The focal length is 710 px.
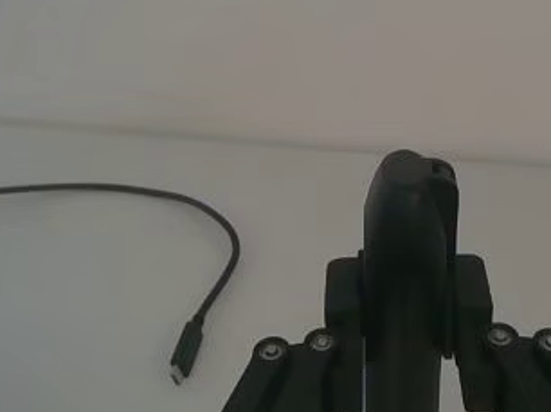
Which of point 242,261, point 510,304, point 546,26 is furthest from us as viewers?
point 546,26

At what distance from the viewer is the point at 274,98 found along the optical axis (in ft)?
1.80

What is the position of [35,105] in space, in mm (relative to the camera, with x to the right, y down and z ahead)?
(-197, -85, 614)

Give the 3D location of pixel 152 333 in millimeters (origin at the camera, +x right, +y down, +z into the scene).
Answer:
(-59, 62, 365)

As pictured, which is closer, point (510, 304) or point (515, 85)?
point (510, 304)

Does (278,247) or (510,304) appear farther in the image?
(278,247)

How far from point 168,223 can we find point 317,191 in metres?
0.10

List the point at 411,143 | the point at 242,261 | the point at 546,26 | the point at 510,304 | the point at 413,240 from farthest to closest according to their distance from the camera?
1. the point at 411,143
2. the point at 546,26
3. the point at 242,261
4. the point at 510,304
5. the point at 413,240

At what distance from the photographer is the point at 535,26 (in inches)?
18.36

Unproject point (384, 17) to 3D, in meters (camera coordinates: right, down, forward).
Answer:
(0.077, -0.135, 0.491)

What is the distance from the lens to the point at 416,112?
52.4 centimetres

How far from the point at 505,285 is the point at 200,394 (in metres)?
0.16

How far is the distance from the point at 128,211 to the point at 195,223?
0.160 feet

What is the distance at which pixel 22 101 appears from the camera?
61.7 centimetres

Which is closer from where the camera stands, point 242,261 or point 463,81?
point 242,261

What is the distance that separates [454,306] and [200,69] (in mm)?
429

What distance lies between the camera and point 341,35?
0.51 metres

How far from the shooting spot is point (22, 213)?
48.1 centimetres

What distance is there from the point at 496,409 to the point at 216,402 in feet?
0.64

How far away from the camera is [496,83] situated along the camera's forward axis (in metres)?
0.50

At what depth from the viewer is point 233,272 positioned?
402 millimetres

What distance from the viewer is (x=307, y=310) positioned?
1.201 feet

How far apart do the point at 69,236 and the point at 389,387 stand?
1.062ft
